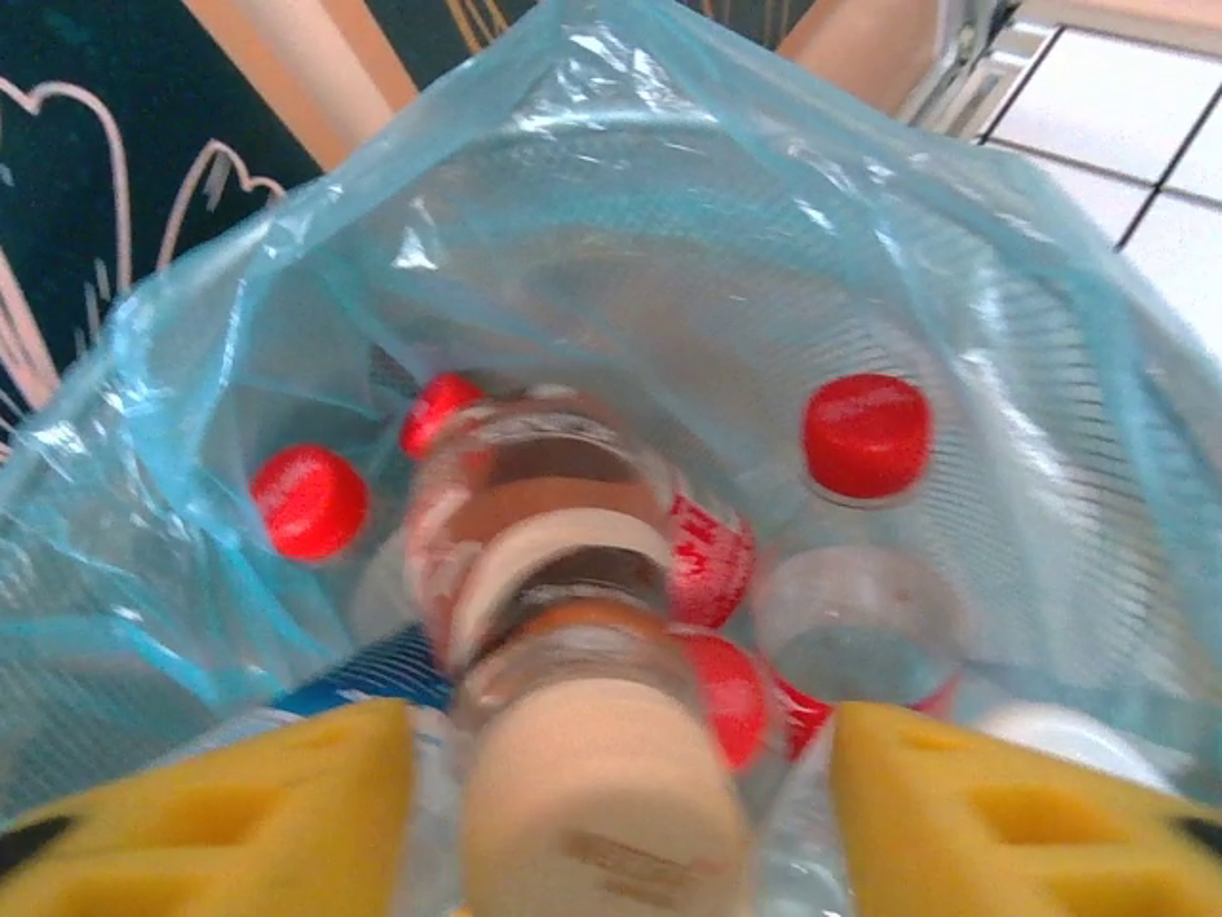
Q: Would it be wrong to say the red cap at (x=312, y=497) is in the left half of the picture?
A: no
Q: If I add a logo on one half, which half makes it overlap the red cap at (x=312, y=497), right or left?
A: left
